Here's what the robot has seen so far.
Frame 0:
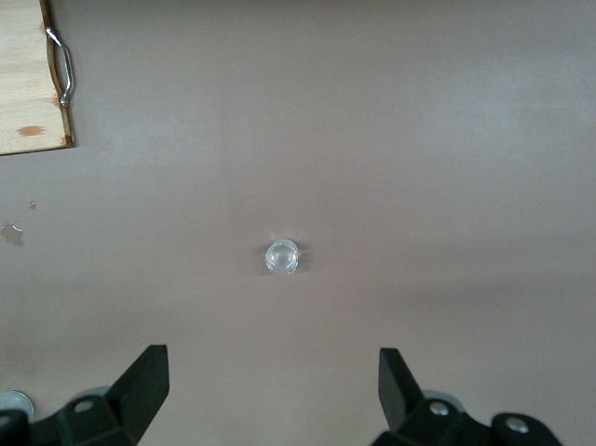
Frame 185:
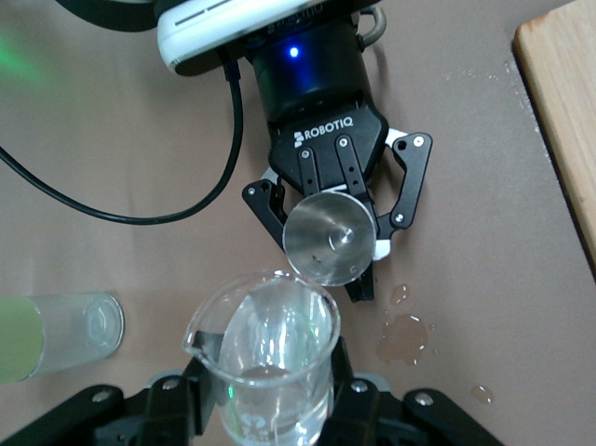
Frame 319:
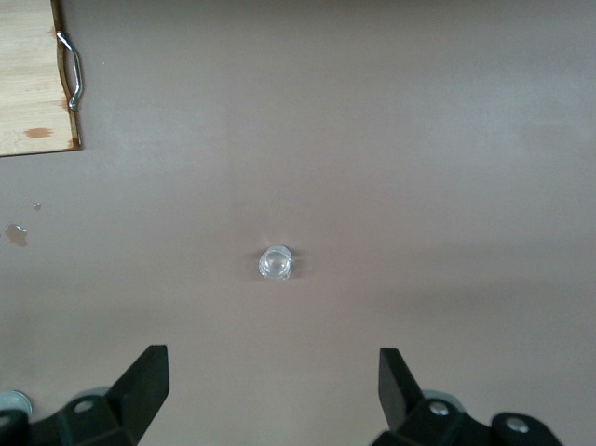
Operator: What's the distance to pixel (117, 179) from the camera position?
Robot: about 58.5 cm
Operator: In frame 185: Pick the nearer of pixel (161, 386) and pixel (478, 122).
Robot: pixel (161, 386)
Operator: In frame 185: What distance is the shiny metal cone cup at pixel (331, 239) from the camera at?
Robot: about 18.5 cm
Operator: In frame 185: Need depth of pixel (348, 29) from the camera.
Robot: about 19.6 cm
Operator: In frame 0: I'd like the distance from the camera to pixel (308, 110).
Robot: about 55.8 cm
